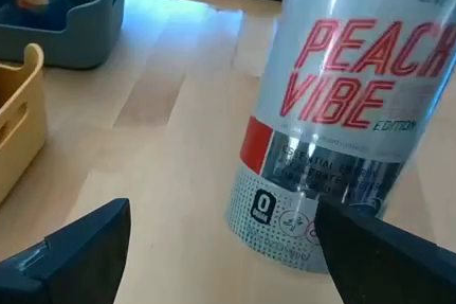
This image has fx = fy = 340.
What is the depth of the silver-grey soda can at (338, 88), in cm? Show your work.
Physical size ~ 5.7 cm
Opposite edges: (268, 56), (425, 129)
Size in the image = sqrt((425 - 268)**2 + (129 - 56)**2) = 173 px
Depth = focal length * physical size / size in the image = 340 * 5.7 / 173 = 11.2 cm
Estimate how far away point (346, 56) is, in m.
0.103
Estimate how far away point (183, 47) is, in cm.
41.3
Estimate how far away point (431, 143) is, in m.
0.337
